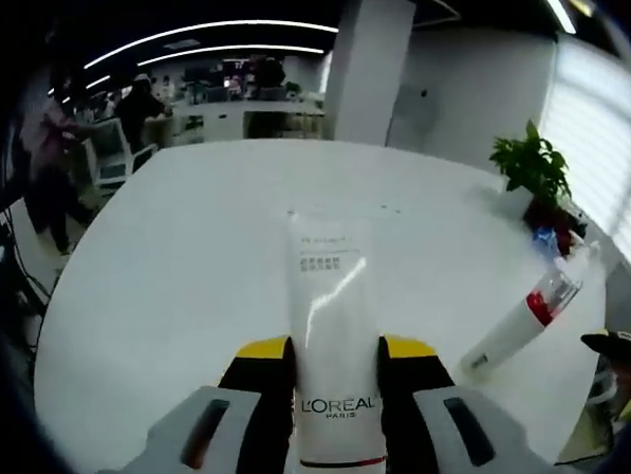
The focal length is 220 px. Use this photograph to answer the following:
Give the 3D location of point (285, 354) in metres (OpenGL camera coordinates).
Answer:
(-0.014, -0.052, -0.089)

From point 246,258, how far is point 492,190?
42.93 inches

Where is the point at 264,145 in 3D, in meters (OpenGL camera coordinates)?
(-0.189, 0.336, -0.762)

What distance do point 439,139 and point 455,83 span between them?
811 millimetres

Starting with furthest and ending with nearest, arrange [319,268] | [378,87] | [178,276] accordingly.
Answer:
1. [378,87]
2. [178,276]
3. [319,268]

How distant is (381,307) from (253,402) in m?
0.230

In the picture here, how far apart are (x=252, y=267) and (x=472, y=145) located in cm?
264.6

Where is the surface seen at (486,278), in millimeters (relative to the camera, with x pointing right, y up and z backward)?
(314, -76, -319)

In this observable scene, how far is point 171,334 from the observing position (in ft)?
0.633

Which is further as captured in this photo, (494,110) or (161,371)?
(494,110)

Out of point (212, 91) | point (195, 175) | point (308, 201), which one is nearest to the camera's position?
point (308, 201)

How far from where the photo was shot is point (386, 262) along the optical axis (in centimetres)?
32.9

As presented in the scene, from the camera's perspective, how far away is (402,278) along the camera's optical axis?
11.97 inches

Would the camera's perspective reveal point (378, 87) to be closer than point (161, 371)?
No

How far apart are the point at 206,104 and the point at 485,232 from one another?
131.24 inches

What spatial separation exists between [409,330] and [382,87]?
2780 mm

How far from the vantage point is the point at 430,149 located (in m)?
2.486

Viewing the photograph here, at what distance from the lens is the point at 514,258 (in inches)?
15.05

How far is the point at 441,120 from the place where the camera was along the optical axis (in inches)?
86.63

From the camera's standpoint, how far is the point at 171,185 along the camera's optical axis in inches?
18.02

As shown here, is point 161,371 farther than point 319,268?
Yes

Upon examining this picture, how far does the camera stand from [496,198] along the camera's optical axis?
2.403ft

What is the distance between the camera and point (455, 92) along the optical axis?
6.162ft
